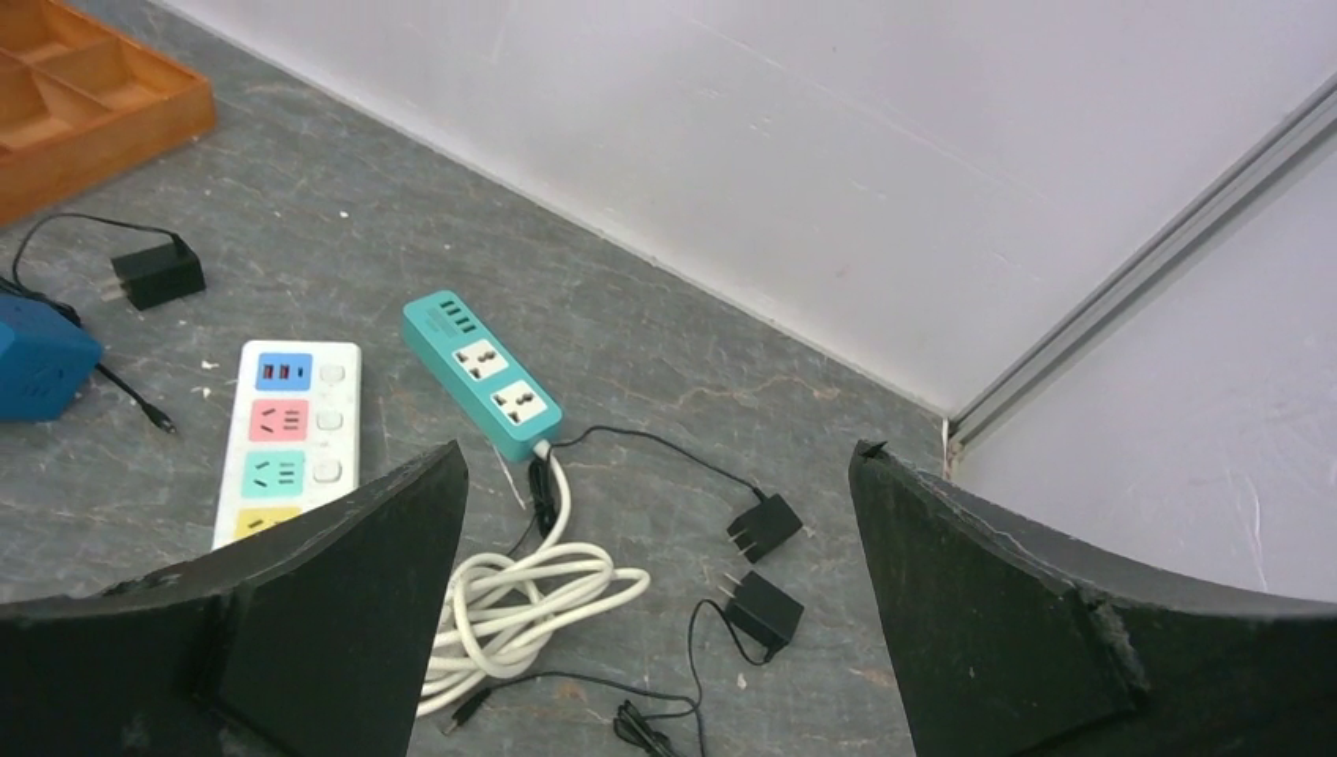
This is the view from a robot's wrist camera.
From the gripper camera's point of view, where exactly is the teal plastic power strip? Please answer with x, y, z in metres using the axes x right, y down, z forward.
(-0.125, 0.016, 0.527)

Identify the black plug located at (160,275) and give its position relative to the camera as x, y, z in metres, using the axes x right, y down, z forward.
(-0.372, -0.078, 0.497)

